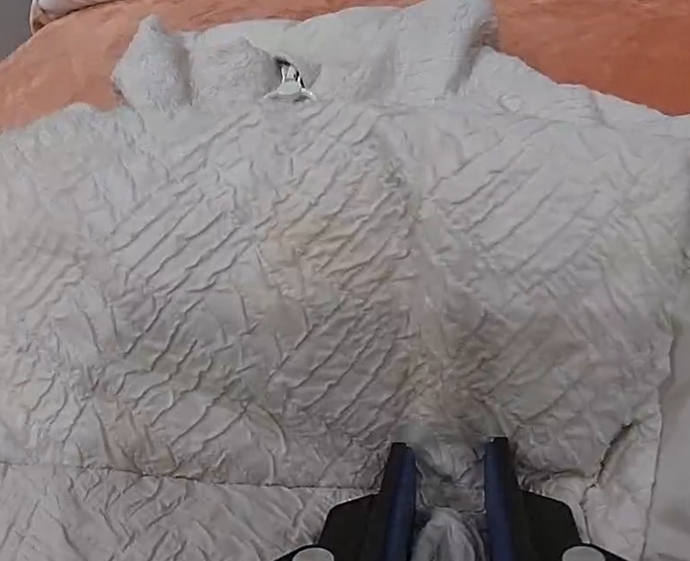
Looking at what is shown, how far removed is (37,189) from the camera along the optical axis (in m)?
0.163

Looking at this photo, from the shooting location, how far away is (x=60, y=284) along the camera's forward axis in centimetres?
14.0

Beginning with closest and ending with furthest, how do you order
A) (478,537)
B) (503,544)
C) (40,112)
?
(503,544) → (478,537) → (40,112)

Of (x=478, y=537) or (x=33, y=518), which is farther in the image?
(x=33, y=518)

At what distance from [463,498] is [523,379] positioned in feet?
0.098

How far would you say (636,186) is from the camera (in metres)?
0.115

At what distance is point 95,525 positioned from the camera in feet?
0.389

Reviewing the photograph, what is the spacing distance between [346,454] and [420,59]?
0.174m

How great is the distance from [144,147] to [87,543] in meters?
0.115

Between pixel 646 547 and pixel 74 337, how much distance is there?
5.87 inches

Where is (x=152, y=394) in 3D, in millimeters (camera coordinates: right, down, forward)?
(-49, 27, 128)

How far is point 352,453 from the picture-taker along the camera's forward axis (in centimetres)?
12.1

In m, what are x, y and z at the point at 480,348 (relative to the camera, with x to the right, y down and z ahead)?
(0.030, 0.015, 0.116)

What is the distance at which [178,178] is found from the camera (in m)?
0.145

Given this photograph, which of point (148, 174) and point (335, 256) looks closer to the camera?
point (335, 256)

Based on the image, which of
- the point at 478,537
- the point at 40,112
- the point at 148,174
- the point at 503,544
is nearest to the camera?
the point at 503,544

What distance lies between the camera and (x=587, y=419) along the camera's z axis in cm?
11.0

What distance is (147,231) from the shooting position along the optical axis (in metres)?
0.137

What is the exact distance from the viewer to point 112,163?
6.29 inches

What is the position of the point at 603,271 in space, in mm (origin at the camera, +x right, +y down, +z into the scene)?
(56, -3, 109)

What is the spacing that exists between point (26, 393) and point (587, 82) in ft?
0.958

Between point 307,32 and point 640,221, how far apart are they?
8.45 inches

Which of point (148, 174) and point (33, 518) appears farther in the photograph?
point (148, 174)
